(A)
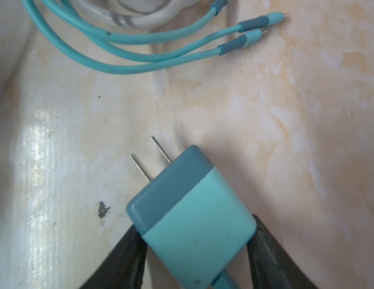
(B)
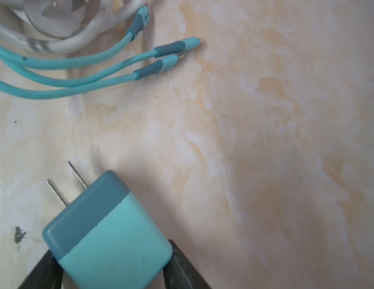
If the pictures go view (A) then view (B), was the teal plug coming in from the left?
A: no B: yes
A
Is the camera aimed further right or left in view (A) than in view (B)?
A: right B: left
B
